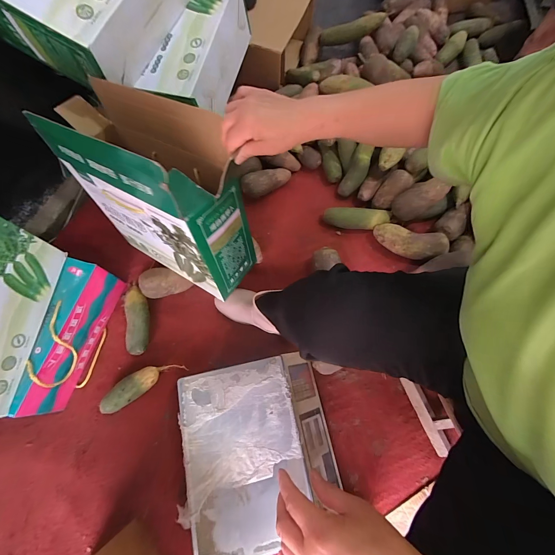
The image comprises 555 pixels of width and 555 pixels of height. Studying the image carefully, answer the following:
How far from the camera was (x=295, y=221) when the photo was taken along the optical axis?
2.783 feet

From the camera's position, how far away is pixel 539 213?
20.8 cm

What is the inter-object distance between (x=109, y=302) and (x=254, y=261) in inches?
15.76

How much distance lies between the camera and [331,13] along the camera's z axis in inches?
50.94

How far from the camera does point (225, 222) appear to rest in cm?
51.3

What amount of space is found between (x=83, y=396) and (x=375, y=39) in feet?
4.71

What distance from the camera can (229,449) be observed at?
55.7 centimetres

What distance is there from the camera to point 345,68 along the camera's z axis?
0.89 meters

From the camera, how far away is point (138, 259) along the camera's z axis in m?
0.80

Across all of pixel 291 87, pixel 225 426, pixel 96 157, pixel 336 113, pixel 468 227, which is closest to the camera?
pixel 336 113

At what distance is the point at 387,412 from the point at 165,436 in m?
0.53

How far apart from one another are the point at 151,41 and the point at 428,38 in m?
1.04

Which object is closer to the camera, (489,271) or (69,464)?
(489,271)

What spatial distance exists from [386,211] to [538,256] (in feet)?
2.06

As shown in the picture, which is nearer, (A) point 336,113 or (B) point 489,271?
(B) point 489,271

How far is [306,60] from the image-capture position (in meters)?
1.05

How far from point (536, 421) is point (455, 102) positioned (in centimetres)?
31.2

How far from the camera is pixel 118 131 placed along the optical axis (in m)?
0.60

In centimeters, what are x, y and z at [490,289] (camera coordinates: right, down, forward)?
(19.6, 1.1, 25.6)

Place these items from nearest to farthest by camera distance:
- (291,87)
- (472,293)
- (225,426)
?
(472,293), (225,426), (291,87)

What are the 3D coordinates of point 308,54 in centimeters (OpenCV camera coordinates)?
(11.3, -82.7, 103.1)

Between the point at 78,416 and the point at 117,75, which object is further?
the point at 78,416

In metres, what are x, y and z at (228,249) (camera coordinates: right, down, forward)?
(-0.100, -0.056, 0.564)
